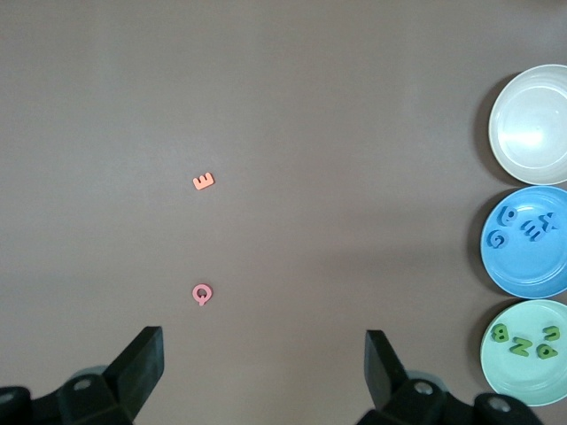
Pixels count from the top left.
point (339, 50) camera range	574 mm.
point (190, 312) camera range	613 mm.
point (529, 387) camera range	626 mm.
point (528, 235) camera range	605 mm.
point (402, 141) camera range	590 mm.
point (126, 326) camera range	613 mm.
